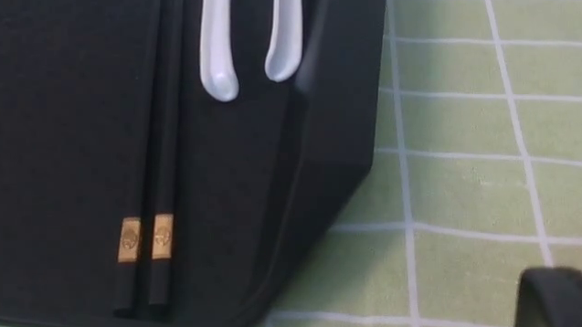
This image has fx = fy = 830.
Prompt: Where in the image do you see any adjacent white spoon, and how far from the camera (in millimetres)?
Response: (218, 7), 381 mm

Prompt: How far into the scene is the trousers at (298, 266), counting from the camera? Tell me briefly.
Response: I can't spot any trousers.

